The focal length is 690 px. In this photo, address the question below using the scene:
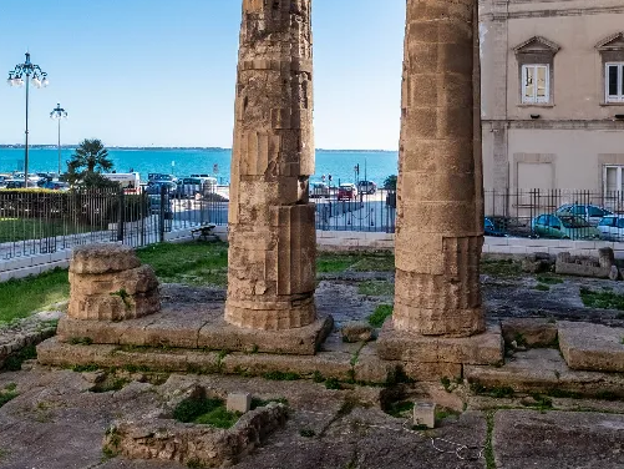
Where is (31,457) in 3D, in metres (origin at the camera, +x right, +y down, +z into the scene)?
(-2.57, 2.03, 6.73)

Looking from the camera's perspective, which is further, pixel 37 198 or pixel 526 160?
pixel 526 160

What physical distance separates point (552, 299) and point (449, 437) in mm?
6680

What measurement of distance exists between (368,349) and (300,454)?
2.35m

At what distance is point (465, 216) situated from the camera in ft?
27.2

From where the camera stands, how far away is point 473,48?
27.0 feet

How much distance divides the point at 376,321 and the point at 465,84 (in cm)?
427

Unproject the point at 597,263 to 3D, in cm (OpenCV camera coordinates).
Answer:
(646, 64, 1549)

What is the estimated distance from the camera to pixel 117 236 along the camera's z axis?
19.9 meters

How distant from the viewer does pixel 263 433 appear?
6.88m

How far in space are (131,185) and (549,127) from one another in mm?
13624

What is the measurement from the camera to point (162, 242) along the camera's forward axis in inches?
838

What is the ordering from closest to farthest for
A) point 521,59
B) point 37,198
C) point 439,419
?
point 439,419
point 37,198
point 521,59

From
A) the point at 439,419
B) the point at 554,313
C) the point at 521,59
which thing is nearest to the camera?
the point at 439,419

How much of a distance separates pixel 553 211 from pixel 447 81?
13.1 metres

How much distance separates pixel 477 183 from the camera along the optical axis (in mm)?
8370

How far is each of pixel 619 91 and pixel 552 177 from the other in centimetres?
335

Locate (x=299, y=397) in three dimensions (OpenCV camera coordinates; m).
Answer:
(-0.12, 1.78, 7.88)

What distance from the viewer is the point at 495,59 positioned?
860 inches

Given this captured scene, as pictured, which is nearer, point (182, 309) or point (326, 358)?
point (326, 358)

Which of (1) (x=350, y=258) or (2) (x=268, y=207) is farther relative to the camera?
(1) (x=350, y=258)

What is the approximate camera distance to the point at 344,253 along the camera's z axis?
18733 mm

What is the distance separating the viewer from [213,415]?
23.4ft
